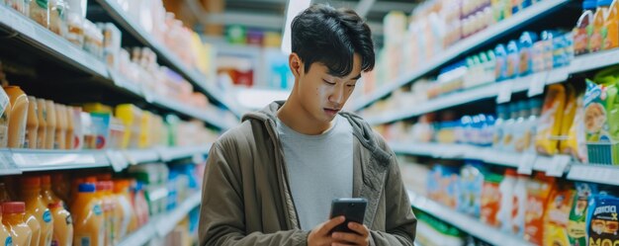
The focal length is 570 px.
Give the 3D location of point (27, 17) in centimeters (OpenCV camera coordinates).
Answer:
(-75, -28, 151)

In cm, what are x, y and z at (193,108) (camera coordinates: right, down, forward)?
(-100, -13, 491)

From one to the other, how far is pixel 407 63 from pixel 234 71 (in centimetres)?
446

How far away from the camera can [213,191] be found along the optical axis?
1447 mm

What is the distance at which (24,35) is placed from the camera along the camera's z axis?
1.45 meters

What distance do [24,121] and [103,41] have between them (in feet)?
2.73

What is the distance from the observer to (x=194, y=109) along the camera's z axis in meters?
4.93

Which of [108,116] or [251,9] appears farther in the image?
[251,9]

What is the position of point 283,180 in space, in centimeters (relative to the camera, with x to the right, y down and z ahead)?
(-7, 15, 148)

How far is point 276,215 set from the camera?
4.80 ft

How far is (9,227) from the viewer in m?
1.50

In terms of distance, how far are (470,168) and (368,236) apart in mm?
2300

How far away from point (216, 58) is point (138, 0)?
18.2 ft

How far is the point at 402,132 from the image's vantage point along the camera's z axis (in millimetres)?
4926

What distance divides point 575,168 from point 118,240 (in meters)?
1.82

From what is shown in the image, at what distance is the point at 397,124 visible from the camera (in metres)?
5.17

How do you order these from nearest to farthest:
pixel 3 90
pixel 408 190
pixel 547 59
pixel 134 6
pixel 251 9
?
pixel 3 90
pixel 547 59
pixel 134 6
pixel 408 190
pixel 251 9

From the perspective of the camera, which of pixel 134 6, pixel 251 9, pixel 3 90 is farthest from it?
pixel 251 9

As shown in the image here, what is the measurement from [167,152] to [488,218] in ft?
6.31

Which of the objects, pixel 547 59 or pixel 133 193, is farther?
pixel 133 193

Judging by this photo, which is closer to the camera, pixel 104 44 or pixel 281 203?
pixel 281 203

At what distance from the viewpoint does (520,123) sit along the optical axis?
2604mm

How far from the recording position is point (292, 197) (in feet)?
4.87
